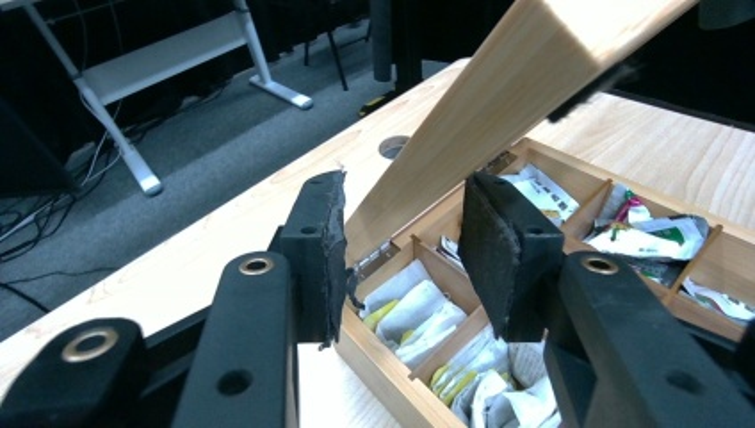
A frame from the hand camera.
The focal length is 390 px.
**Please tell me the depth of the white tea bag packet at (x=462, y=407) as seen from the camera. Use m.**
0.211

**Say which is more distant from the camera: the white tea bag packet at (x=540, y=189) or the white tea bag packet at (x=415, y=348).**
white tea bag packet at (x=540, y=189)

